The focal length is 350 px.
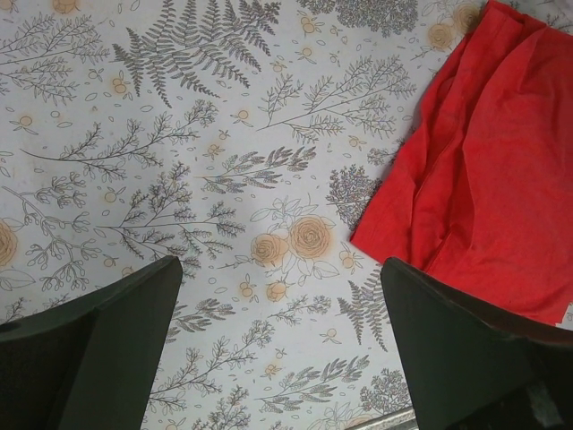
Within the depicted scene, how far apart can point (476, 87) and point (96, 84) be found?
1.171 feet

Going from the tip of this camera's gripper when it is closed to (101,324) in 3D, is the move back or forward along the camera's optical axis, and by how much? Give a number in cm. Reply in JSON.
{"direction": "back", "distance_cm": 6.4}

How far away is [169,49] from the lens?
0.306 m

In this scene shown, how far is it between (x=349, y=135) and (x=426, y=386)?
0.266 meters

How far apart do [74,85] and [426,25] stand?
341 mm

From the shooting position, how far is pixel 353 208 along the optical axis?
33.2 centimetres

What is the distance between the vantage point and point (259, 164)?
31.6cm

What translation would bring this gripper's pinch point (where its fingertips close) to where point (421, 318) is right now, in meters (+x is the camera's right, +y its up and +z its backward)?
(0.045, -0.012, 0.042)

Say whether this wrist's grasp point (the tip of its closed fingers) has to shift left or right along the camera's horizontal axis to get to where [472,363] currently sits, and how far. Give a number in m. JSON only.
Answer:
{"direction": "right", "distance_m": 0.045}

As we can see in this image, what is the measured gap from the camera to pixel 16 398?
61 mm

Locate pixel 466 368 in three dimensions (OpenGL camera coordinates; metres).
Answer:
(0.042, -0.035, -0.081)

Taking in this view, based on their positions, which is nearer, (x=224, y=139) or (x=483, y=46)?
(x=224, y=139)

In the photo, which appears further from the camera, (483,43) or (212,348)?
(483,43)

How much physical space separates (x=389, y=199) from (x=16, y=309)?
0.330 meters

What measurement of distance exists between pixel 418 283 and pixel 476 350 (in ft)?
0.116

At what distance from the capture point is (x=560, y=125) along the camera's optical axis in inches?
14.22

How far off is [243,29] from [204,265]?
219 millimetres

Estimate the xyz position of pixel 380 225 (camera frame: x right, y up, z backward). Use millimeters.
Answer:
(86, -5, -330)

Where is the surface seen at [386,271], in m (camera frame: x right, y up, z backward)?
(0.040, -0.022, -0.144)

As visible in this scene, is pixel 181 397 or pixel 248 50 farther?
pixel 248 50

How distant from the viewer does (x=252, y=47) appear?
1.051 ft

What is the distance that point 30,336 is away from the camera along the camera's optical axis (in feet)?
0.214

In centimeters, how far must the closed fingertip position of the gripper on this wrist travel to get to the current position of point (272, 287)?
17.0

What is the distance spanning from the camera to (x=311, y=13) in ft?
1.092

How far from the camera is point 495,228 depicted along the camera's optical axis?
13.14 inches
